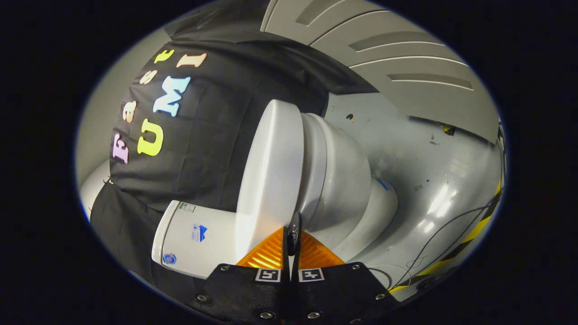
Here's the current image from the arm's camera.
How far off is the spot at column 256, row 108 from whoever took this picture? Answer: Maybe 35.0 inches.
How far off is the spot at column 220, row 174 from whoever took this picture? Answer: Maybe 38.8 inches.
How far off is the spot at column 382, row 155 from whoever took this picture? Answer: Maybe 18.3 inches.
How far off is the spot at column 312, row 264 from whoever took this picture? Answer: Maybe 3.1 inches.
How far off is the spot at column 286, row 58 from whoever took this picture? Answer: Maybe 28.9 inches.
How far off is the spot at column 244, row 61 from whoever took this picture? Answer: Maybe 29.2 inches.
